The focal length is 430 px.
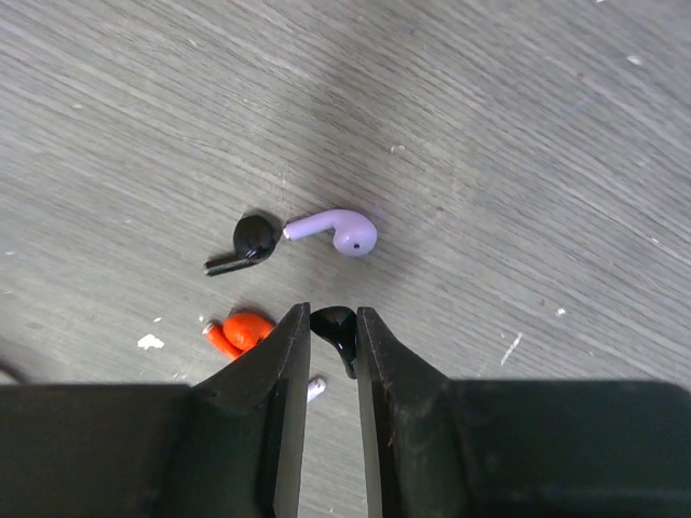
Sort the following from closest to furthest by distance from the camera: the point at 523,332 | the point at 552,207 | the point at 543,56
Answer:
1. the point at 543,56
2. the point at 552,207
3. the point at 523,332

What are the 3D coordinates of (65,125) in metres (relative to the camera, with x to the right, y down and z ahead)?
(-0.093, -0.047, 0.143)

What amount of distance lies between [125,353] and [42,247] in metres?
0.055

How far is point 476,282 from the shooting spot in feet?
0.537

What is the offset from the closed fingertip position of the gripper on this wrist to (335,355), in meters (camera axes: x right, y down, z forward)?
(0.000, 0.021, 0.032)

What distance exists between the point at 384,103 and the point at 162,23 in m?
0.073

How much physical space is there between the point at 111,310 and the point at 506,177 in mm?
162

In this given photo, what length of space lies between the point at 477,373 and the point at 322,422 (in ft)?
0.244

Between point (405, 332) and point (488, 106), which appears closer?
point (488, 106)

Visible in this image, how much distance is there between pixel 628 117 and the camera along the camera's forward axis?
5.36 inches

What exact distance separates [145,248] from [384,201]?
93 millimetres

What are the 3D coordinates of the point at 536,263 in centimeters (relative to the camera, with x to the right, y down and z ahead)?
(7.4, 0.0, 16.0)

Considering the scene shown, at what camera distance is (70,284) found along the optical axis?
17.0 cm

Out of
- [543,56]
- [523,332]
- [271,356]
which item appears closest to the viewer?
[271,356]

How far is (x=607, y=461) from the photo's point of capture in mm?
30

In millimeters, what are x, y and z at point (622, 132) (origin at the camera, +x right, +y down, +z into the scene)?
(93, -43, 138)

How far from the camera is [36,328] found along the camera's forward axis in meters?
0.180

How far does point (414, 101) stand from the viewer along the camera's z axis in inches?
5.36

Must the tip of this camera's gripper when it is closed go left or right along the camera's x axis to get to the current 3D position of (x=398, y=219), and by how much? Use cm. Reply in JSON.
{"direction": "right", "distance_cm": 2.4}

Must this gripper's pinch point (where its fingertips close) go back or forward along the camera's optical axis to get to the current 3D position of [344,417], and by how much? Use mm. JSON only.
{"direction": "forward", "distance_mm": 47}

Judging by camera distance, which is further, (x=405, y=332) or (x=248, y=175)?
(x=405, y=332)

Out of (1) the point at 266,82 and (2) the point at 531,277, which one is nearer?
(1) the point at 266,82

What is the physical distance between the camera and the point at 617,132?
138mm

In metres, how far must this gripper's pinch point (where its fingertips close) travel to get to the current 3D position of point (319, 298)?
0.021

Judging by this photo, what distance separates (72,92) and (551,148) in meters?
0.160

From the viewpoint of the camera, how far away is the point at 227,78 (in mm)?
135

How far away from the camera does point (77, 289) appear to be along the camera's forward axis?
171mm
